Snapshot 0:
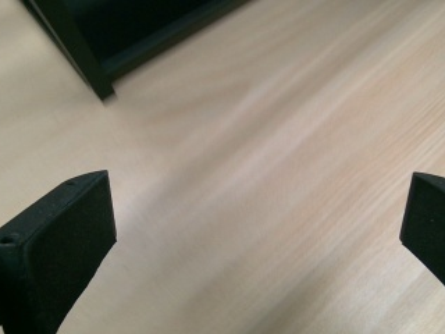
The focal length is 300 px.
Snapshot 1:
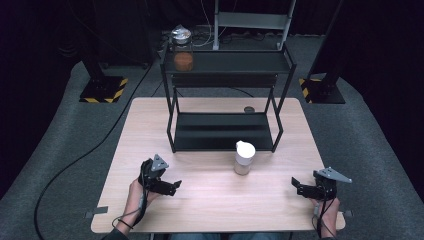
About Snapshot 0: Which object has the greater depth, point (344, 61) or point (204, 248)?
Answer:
point (344, 61)
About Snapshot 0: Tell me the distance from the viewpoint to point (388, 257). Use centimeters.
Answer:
17.8
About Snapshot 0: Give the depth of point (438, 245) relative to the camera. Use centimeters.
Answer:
8.2
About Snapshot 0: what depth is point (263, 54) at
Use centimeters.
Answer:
25.1
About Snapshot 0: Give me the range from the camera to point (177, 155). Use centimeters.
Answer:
21.5
